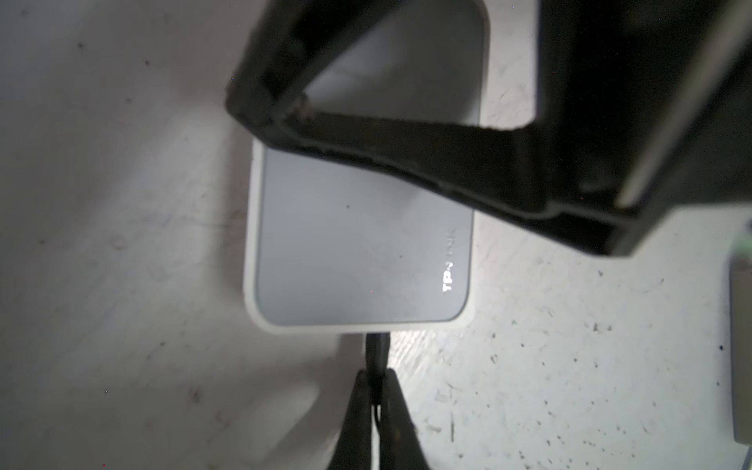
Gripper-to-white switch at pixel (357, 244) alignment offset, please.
Left 0.2 inches and up 1.9 inches.
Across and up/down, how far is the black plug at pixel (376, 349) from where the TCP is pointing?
Right 0.1 inches and up 0.5 inches.
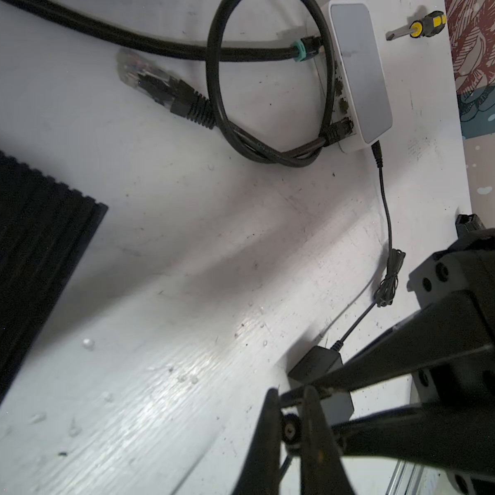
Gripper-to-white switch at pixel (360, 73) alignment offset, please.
Right 2.4 inches and up 4.0 inches.
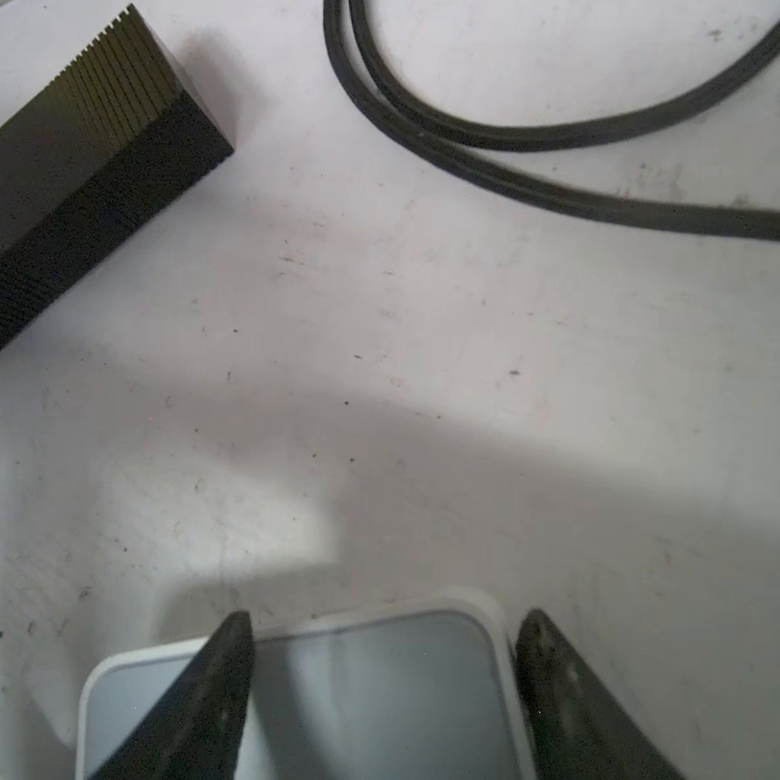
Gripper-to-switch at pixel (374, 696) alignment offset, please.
Left 0.1 inches and down 0.2 inches.
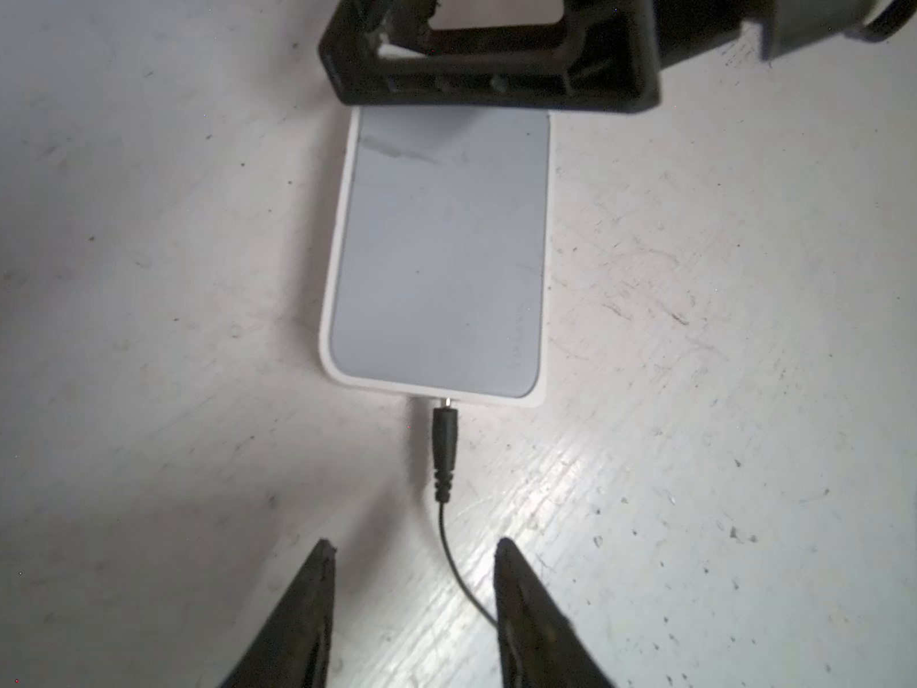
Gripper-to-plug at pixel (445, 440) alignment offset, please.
Right 0.4 inches and up 0.2 inches.
